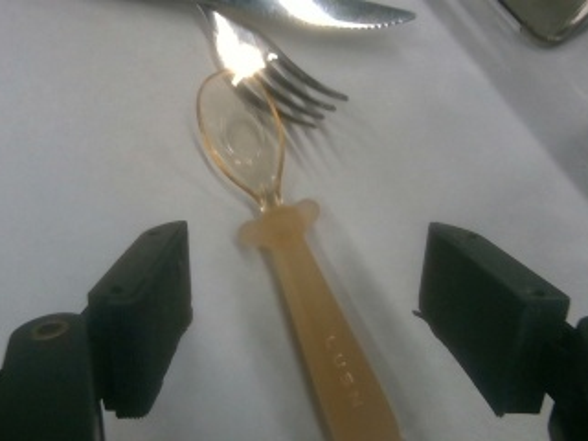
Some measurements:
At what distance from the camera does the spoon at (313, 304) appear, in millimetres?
120 mm

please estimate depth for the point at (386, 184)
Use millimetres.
145 mm

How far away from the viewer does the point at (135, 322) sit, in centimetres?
6.3 cm

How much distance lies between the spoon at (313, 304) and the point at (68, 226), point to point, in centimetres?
8.9 cm

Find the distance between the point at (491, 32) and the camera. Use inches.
6.4 in

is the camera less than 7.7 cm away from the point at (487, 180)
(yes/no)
no

